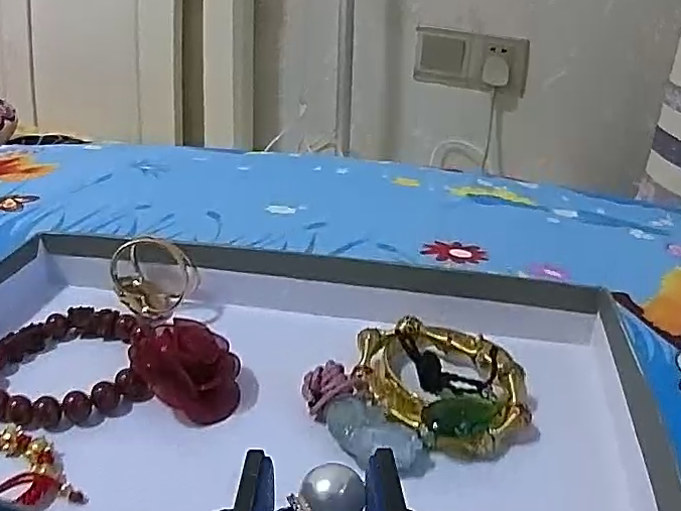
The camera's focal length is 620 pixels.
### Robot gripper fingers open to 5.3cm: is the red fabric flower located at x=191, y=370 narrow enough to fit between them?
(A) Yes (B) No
A

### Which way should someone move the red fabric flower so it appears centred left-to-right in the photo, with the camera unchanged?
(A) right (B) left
A

